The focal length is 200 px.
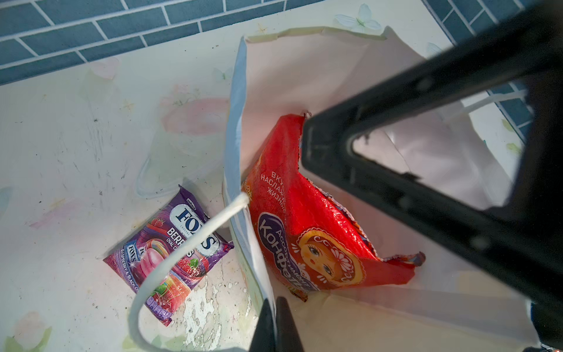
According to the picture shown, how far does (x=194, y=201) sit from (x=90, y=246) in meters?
0.178

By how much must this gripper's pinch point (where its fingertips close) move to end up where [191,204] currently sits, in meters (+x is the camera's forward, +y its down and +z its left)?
(0.242, -0.025, 0.142)

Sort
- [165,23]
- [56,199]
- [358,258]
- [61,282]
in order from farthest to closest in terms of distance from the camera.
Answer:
[165,23] → [56,199] → [61,282] → [358,258]

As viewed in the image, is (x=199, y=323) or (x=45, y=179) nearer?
(x=199, y=323)

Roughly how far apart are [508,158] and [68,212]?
2.925 feet

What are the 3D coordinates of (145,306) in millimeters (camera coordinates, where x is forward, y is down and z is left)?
(309, 172, 204)

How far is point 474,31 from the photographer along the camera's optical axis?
0.514 metres

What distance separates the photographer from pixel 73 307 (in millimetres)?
300

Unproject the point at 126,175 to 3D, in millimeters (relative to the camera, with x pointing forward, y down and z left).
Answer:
(351, -23, 264)

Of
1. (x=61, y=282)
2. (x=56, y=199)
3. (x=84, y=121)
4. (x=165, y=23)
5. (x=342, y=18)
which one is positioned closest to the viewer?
(x=61, y=282)

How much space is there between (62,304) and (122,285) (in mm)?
85

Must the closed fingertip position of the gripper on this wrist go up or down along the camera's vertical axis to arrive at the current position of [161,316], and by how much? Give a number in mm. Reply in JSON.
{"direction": "down", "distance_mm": 125}

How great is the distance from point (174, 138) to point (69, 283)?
27.0cm

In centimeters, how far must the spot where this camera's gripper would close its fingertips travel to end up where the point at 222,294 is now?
26.8

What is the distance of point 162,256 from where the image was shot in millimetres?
298

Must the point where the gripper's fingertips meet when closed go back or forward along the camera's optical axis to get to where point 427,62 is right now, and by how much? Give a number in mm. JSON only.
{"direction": "back", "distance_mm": 52}

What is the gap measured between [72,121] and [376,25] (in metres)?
0.697

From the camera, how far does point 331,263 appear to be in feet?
0.476

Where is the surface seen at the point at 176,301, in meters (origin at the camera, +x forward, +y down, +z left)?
(0.294, 0.158, 0.147)

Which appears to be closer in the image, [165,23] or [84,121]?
[84,121]

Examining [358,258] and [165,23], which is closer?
[358,258]

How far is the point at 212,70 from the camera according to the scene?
417 mm

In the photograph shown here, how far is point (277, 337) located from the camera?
0.229 ft

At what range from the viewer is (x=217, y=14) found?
437 millimetres

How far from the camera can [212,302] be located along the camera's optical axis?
1.048 feet

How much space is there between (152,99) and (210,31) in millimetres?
197

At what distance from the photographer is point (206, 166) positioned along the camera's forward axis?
368 millimetres
